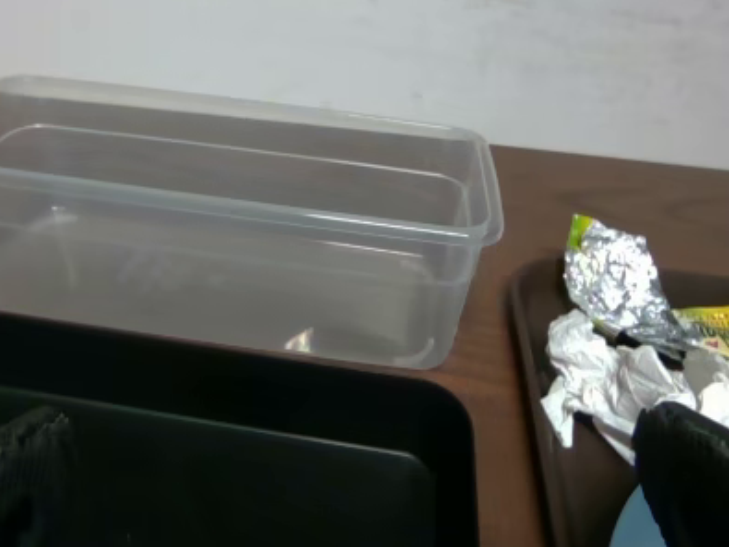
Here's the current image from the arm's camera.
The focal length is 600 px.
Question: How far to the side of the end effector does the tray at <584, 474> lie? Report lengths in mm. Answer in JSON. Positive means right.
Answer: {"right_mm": 111}

